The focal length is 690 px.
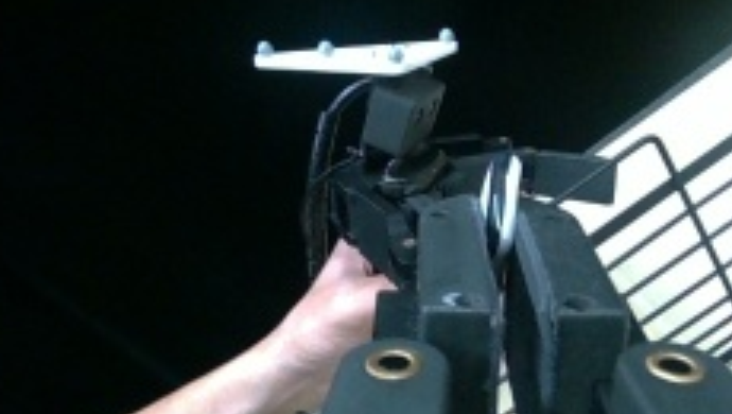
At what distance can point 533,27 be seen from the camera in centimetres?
107.8

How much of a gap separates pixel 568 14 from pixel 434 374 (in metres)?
1.109

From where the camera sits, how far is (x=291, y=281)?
1.244 meters

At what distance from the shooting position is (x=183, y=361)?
4.224 ft

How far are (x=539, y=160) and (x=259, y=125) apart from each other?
78.7 cm

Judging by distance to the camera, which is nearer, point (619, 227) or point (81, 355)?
point (619, 227)

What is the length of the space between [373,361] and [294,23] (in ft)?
3.236

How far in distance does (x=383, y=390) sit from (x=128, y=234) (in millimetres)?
1137

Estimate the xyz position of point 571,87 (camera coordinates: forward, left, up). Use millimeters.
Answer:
(1146, -349, 202)

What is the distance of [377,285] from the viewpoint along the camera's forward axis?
314 mm

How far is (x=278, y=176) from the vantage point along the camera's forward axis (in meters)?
1.135

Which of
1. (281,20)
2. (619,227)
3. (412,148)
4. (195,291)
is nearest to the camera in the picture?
(619,227)

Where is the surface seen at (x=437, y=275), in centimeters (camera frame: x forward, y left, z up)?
(8.4, -0.9, -0.8)

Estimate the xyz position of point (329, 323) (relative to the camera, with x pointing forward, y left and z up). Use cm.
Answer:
(32.2, 1.6, -5.3)

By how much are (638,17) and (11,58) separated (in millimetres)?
941

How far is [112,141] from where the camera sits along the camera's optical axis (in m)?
1.053

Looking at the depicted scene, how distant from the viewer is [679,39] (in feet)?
3.741

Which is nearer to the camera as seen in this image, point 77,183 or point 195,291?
point 77,183

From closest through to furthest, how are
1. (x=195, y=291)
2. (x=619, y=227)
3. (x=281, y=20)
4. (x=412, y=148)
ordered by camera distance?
(x=619, y=227)
(x=412, y=148)
(x=281, y=20)
(x=195, y=291)

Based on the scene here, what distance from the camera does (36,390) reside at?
46.89 inches

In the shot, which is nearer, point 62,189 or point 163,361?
point 62,189

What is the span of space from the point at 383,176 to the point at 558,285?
233 millimetres

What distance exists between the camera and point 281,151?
111.1 centimetres
